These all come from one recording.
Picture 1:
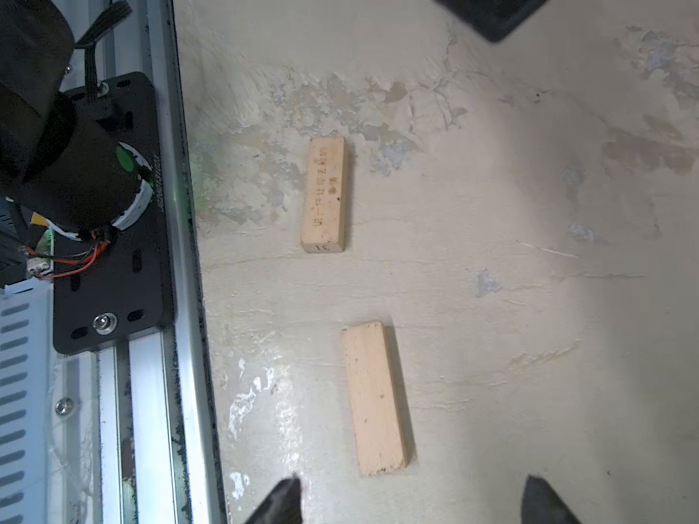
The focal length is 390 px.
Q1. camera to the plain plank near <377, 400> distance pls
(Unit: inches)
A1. 8.2

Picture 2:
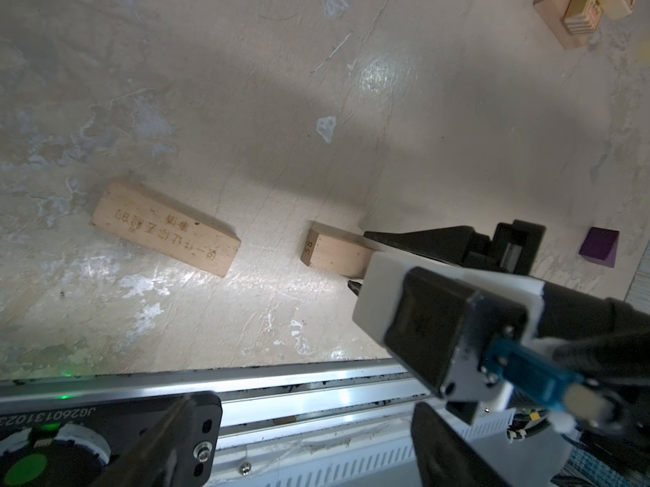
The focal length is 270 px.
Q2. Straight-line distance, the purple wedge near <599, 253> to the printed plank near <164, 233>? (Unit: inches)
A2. 21.7

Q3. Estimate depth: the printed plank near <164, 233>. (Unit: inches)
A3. 5.7

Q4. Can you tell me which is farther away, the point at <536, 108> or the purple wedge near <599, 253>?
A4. purple wedge near <599, 253>

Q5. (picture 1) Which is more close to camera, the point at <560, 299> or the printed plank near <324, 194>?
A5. point at <560, 299>

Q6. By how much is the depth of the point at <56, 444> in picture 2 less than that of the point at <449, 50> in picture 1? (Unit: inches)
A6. 6.4

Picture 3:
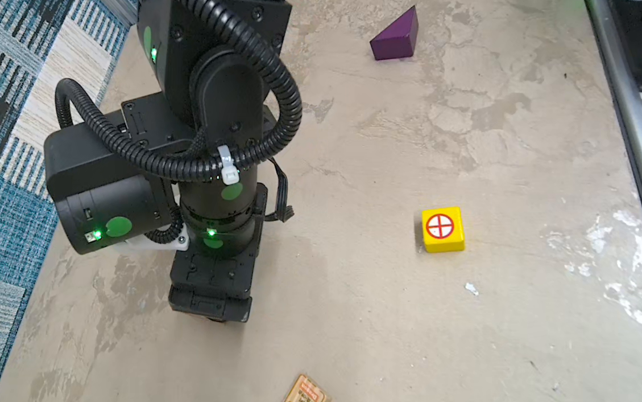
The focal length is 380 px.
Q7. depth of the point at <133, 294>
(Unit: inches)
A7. 17.6

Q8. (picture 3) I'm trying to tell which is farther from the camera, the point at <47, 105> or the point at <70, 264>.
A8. point at <47, 105>

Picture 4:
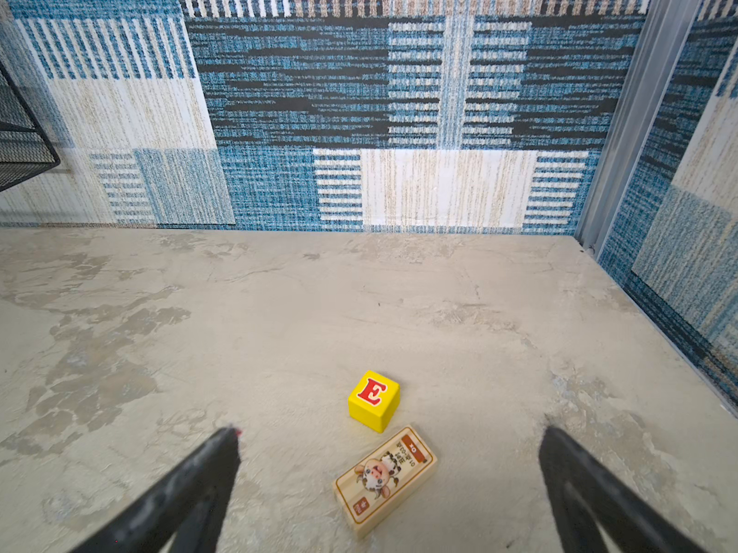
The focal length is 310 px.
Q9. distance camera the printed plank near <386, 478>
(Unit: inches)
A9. 7.3

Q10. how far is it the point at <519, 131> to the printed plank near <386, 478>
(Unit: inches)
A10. 16.7

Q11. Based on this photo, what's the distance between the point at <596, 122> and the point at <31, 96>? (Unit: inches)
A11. 30.5

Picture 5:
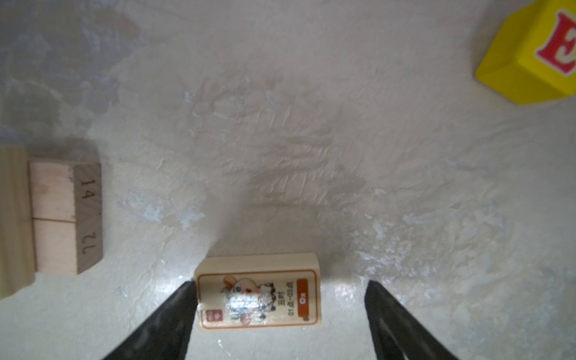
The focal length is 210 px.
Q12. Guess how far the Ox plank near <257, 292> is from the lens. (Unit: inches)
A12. 3.8

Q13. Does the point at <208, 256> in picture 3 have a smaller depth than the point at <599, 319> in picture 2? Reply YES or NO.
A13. NO

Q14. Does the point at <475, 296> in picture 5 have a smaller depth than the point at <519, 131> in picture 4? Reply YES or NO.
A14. YES

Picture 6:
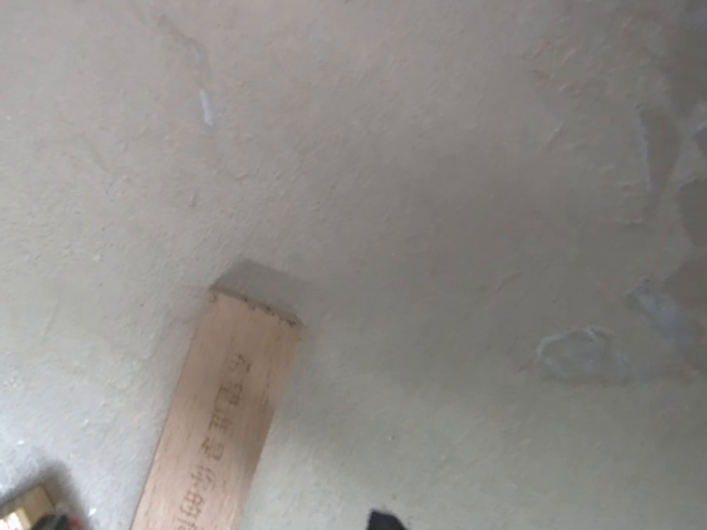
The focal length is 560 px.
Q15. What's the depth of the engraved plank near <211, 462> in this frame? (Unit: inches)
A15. 5.3

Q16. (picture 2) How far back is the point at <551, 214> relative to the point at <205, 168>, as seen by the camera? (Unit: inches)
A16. 8.4

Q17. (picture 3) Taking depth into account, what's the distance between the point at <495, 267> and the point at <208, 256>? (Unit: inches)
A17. 8.9

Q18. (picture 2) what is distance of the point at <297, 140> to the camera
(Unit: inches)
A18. 7.2

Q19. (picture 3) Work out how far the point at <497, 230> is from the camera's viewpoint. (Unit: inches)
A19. 13.4

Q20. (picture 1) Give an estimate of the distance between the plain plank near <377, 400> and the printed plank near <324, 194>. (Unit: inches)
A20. 5.0

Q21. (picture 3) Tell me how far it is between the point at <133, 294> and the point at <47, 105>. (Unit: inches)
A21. 15.7

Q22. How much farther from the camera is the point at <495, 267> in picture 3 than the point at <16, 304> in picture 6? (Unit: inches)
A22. 7.6

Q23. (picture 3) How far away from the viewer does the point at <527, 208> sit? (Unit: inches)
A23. 13.4

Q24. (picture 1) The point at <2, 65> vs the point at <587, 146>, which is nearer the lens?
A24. point at <2, 65>

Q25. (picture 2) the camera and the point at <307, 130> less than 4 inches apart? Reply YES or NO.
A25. NO

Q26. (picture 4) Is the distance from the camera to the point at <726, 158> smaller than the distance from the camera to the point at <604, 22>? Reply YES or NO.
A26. YES

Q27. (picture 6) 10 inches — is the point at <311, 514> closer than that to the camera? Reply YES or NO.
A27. YES

